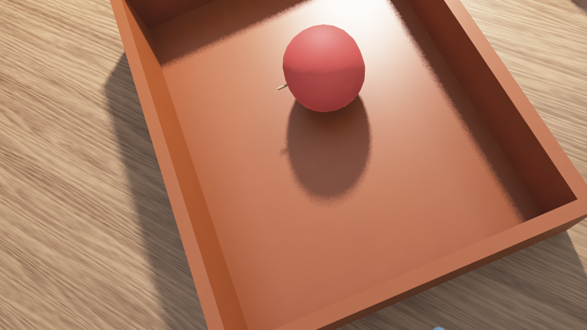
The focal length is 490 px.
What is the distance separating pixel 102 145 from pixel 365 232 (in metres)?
0.299

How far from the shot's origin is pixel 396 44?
507mm

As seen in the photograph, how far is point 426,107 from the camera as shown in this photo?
476 mm

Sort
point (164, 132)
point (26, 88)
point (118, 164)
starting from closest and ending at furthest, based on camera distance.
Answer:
1. point (164, 132)
2. point (118, 164)
3. point (26, 88)

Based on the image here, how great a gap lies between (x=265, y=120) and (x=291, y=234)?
12.5 centimetres

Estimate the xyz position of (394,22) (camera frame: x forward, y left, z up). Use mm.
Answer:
(517, -107, 151)

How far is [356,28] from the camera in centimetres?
52.2

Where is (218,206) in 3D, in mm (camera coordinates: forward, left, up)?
(478, 74, -41)

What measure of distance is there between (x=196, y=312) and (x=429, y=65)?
0.331 meters

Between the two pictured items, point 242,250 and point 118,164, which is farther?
point 118,164

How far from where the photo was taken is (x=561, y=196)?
375 millimetres

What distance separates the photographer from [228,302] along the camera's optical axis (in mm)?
407

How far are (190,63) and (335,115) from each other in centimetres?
17.8

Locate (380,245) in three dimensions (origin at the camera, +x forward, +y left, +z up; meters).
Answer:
(0.438, -0.079, -0.072)

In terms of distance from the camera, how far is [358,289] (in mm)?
428

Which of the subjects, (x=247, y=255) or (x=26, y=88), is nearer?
(x=247, y=255)

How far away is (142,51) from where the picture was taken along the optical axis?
49.2 cm

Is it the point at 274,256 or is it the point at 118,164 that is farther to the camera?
the point at 118,164

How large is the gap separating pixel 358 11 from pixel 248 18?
123 millimetres

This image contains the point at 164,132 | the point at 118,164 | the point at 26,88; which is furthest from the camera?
the point at 26,88

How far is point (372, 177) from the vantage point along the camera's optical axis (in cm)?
46.1

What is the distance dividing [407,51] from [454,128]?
0.320 ft

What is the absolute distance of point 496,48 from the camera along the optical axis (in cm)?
48.9
